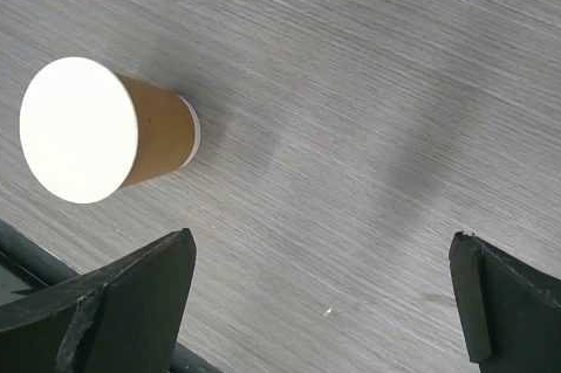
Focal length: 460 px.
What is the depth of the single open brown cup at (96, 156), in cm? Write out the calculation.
Physical span ≈ 8.3 cm
Opposite edges: (79, 203), (128, 76)
Apparent span = √((128 − 79)² + (203 − 76)²) = 136 px
Depth = focal length × physical span ÷ apparent span = 460 × 8.3 ÷ 136 = 28.1 cm
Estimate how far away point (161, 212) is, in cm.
37.3
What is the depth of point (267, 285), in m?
0.35
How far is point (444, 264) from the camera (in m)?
0.31
